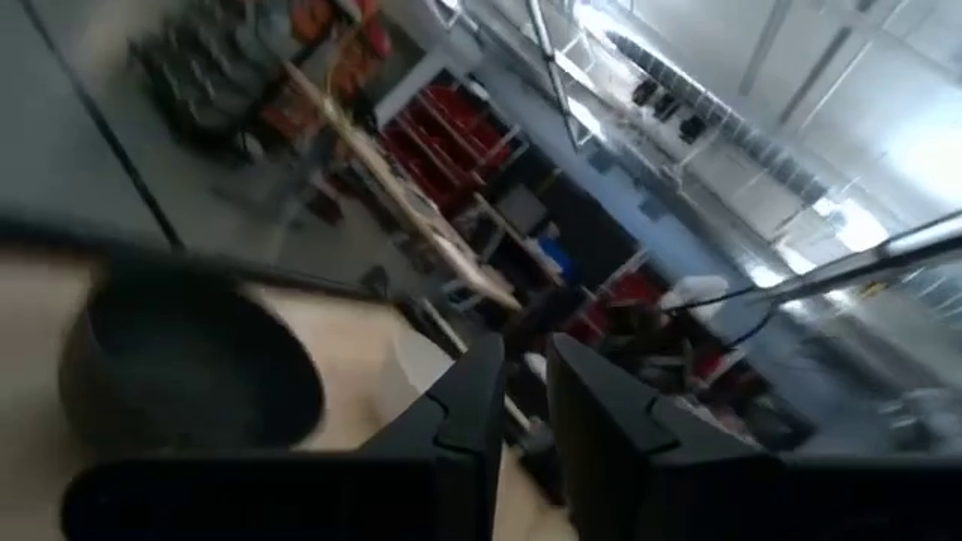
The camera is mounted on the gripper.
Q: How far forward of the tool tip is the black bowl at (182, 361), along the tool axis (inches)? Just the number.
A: 7.2
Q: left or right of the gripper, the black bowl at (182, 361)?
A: left
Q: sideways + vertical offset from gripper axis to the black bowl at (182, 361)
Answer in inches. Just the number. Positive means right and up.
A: (-8.2, -4.2)
